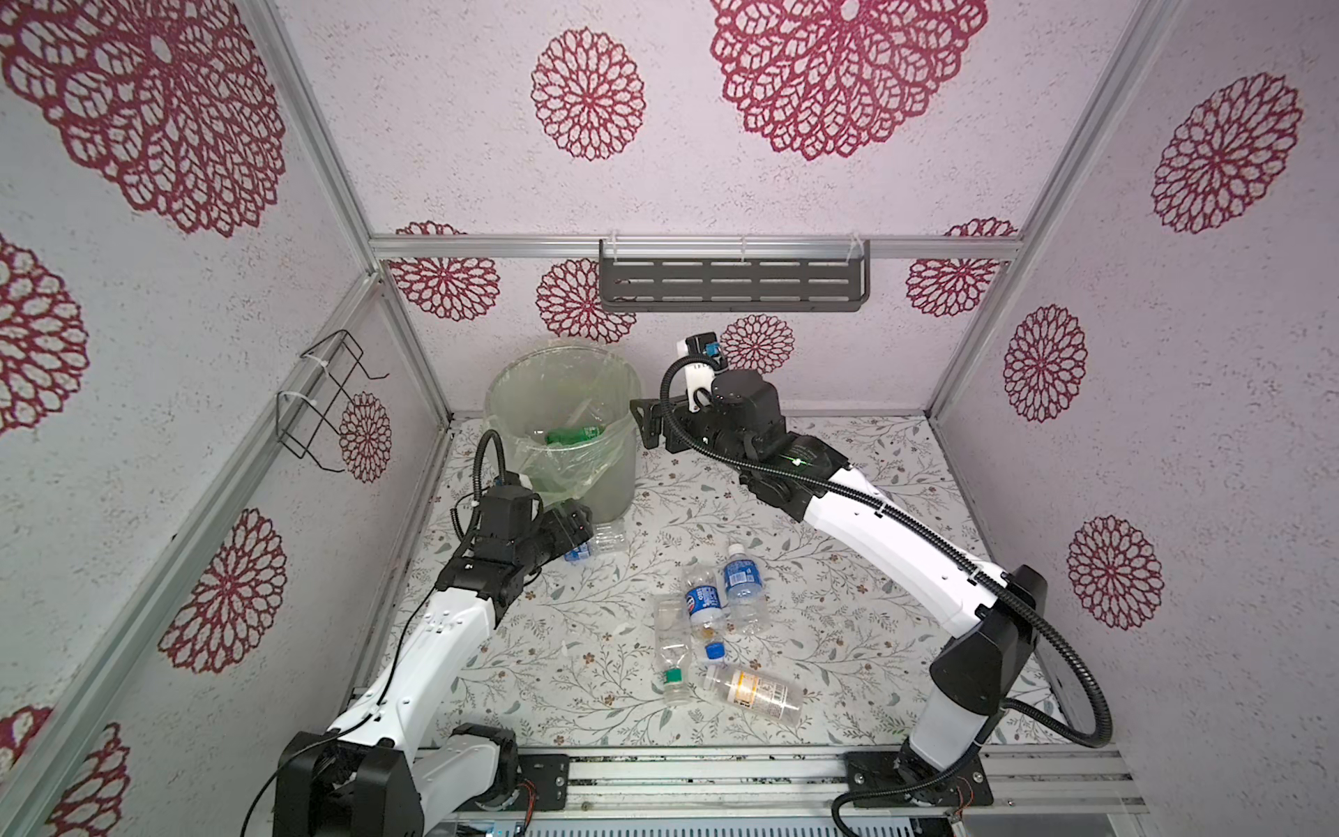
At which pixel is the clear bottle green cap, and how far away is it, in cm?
(669, 614), 91.4 cm
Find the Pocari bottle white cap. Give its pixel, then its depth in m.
(744, 595), 0.878 m
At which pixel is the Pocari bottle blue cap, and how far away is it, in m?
(702, 592), 0.888 m
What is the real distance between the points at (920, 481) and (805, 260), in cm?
52.6
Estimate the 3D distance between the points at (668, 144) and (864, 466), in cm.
74.4
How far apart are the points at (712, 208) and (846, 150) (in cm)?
23.1
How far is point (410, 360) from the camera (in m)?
1.110
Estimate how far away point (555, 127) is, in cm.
81.3
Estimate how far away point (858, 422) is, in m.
1.232
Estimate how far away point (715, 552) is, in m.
1.001
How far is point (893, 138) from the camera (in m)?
0.827
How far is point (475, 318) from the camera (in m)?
1.076
